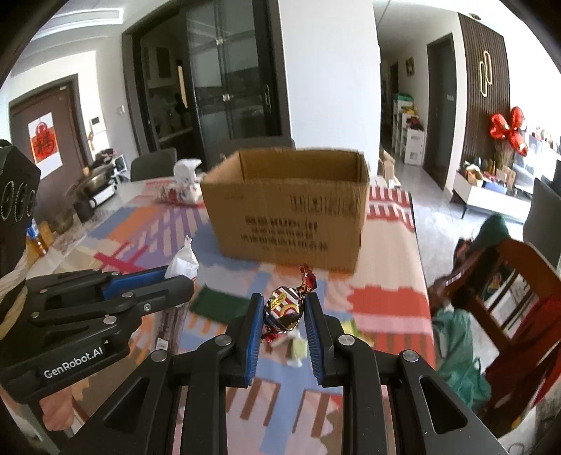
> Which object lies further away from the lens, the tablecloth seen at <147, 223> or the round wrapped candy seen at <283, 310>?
The tablecloth
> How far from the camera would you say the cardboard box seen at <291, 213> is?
~27.3 centimeters
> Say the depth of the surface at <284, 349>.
~23.1 centimeters
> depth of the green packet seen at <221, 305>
~28.1 centimeters
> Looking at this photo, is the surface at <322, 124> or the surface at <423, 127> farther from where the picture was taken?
The surface at <423, 127>
